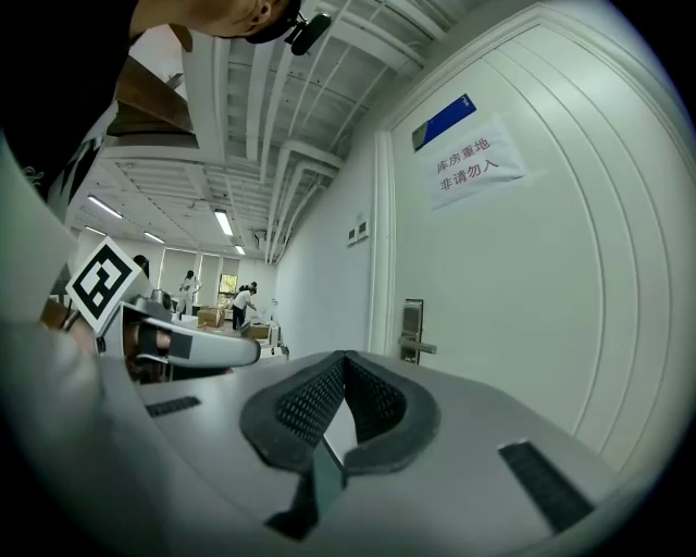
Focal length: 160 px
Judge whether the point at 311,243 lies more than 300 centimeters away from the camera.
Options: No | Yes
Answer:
No
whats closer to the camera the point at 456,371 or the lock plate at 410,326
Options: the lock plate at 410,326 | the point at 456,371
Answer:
the point at 456,371
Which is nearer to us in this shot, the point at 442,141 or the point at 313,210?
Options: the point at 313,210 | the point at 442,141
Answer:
the point at 442,141
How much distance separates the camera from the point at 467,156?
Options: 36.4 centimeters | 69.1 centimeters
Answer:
36.4 centimeters
